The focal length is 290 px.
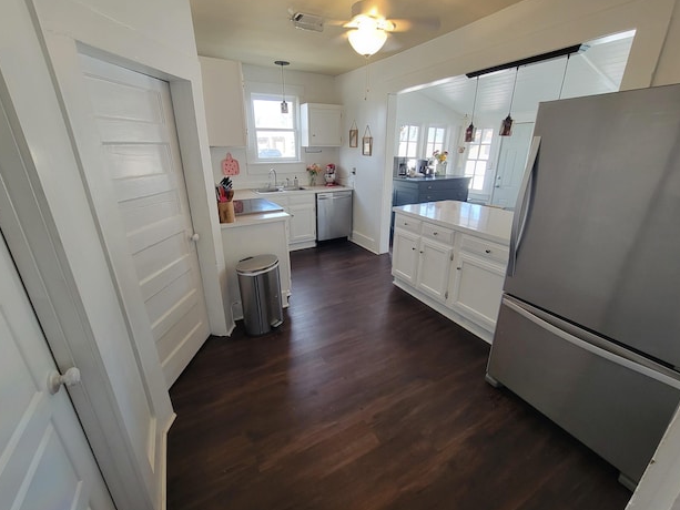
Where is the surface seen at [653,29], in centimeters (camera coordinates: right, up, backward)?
(176, 127, -163)

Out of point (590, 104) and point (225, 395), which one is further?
point (225, 395)

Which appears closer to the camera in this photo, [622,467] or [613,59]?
[622,467]

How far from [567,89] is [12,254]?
6465 millimetres

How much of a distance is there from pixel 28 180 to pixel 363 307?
2.54m

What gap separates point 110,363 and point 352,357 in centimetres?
158

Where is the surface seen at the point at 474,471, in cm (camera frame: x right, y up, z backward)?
(68, -110, -149)

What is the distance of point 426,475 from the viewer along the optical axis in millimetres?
1477

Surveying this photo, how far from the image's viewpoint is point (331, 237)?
4.80 meters

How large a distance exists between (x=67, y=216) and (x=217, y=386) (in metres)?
1.48

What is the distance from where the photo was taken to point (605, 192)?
4.31ft

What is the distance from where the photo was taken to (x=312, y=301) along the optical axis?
3.07 m

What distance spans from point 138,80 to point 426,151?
6.03 meters

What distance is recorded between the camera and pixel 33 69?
2.77 feet

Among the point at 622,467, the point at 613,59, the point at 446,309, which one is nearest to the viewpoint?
the point at 622,467

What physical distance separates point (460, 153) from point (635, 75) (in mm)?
5605

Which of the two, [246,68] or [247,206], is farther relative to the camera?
[246,68]

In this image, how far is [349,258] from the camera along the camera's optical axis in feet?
13.9

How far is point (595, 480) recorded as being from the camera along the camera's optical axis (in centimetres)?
146

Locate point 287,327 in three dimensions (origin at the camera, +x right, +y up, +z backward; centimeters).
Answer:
(-47, -65, -263)

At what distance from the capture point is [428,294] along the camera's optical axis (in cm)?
289

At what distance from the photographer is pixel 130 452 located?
109 centimetres

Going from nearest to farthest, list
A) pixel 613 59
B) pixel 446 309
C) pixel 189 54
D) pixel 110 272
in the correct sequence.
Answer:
pixel 110 272
pixel 189 54
pixel 446 309
pixel 613 59
